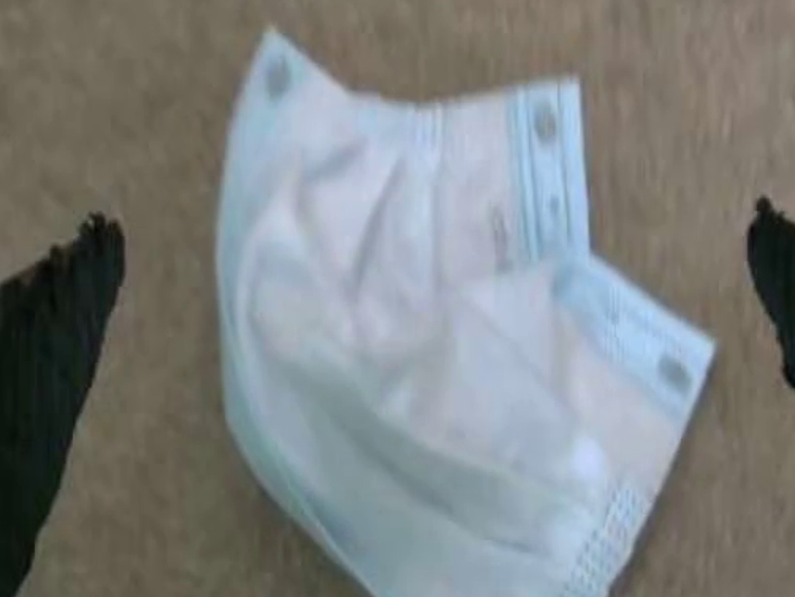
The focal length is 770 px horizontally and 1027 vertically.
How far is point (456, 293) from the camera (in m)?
0.192
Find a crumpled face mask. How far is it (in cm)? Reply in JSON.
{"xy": [441, 423], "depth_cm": 17.9}
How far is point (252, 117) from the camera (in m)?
0.207
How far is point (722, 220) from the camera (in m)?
0.206
